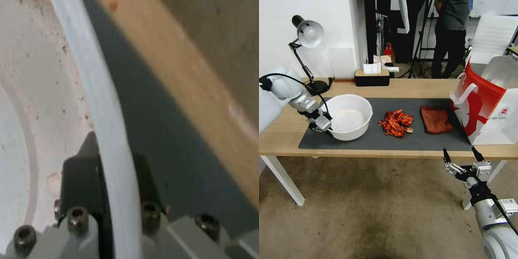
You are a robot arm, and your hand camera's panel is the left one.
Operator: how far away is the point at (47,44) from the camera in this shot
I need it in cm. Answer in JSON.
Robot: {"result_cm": 15.9}
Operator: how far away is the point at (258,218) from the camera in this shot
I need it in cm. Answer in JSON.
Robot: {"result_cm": 22.9}
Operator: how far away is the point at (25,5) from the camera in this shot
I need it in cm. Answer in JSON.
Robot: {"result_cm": 15.5}
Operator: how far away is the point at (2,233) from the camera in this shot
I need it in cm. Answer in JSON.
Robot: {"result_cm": 17.4}
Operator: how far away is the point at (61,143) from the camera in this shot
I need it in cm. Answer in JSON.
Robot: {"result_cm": 17.0}
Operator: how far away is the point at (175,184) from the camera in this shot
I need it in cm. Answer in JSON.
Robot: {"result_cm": 22.3}
